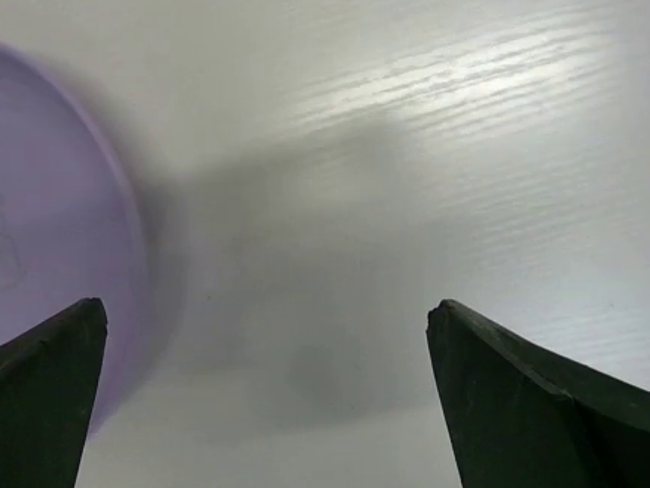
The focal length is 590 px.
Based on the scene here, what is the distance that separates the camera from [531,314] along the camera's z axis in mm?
267

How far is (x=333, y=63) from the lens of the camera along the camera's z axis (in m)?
0.254

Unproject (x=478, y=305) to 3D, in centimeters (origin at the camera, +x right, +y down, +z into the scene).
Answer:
(6.8, 2.7, 26.8)

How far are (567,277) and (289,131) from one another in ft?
0.450

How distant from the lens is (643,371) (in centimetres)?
26.7

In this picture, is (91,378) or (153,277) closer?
(91,378)

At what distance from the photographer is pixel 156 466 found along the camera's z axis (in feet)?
0.965

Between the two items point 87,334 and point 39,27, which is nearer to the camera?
point 87,334

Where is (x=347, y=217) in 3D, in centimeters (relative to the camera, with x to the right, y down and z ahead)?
(1.0, -1.2, 26.5)

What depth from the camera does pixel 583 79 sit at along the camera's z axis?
0.815 feet

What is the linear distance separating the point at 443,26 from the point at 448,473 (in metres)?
0.203

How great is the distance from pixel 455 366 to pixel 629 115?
0.172m

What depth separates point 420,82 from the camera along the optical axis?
25.3cm

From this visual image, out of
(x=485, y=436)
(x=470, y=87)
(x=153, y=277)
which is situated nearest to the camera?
(x=485, y=436)

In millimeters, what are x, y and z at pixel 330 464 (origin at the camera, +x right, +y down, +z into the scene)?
(2, 107, 287)

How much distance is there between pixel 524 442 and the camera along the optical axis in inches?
3.86

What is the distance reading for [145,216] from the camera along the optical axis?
272 mm

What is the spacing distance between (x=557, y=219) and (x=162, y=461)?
0.725 ft

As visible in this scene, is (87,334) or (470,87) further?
(470,87)

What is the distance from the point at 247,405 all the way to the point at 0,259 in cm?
14.3

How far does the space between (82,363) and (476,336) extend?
8.5 cm

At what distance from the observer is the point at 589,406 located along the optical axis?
83 millimetres

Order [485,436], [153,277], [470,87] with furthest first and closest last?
[153,277] → [470,87] → [485,436]
